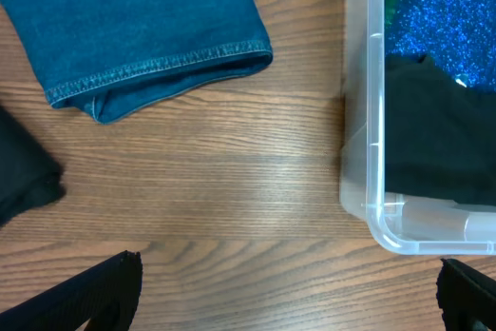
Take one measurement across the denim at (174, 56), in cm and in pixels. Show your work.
Actual span ≈ 22.1 cm
Edges: (28, 56), (272, 56)
Apparent span = 272 − 28 = 244 px
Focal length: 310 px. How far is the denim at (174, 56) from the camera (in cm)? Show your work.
Depth = focal length × actual span ÷ apparent span = 310 × 22.1 ÷ 244 = 28.1 cm
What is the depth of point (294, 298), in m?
0.32
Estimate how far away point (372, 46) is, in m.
0.22
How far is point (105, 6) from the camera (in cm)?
27.9
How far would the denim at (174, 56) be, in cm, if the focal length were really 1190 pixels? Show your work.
Depth = focal length × actual span ÷ apparent span = 1190 × 22.1 ÷ 244 = 107.8 cm
